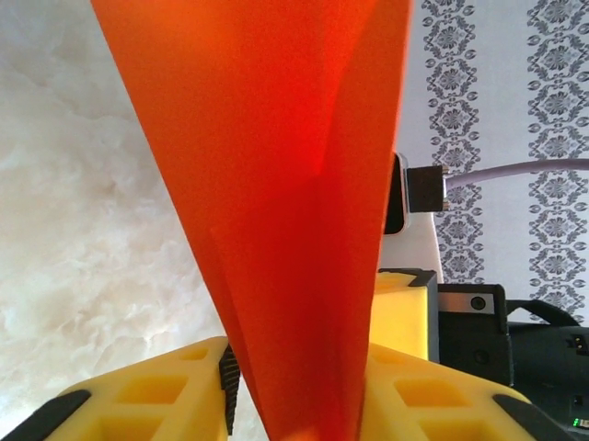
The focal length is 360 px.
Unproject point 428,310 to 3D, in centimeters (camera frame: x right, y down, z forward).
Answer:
(4.4, 2.7, 11.2)

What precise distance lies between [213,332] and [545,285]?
523 millimetres

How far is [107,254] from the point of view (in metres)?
0.241

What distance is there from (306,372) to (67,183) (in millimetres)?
204

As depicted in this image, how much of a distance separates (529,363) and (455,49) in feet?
1.628

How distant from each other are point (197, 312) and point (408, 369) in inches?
10.71

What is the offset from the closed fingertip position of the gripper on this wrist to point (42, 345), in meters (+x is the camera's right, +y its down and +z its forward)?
(-0.140, 0.035, 0.109)

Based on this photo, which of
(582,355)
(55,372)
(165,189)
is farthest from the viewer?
(165,189)

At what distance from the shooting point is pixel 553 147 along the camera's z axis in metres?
0.514

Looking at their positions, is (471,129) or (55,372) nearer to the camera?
(55,372)

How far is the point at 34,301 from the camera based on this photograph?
0.200m

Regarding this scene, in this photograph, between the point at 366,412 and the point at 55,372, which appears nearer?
the point at 366,412

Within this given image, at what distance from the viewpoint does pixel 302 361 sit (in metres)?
0.080

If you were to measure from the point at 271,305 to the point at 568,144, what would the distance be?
0.602 m

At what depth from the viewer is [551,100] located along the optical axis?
50.3 cm

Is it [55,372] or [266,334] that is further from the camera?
[55,372]

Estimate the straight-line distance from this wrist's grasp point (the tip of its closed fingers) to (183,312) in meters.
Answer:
0.233

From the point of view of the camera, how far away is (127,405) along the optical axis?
0.197ft

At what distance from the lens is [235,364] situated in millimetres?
88

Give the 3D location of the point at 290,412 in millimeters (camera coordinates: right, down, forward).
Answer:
(0, 43, 82)

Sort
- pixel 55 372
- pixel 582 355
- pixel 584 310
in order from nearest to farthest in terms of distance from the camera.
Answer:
pixel 582 355
pixel 55 372
pixel 584 310

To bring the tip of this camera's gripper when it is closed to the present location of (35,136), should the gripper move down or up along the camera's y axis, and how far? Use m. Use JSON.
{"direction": "up", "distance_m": 0.084}

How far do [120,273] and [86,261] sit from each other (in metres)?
0.027

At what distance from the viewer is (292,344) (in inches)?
3.10

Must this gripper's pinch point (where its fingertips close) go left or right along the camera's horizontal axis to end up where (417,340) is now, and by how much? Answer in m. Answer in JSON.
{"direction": "right", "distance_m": 0.037}

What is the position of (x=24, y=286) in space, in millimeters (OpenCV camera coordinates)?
(-144, 34, 195)

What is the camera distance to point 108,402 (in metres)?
0.060
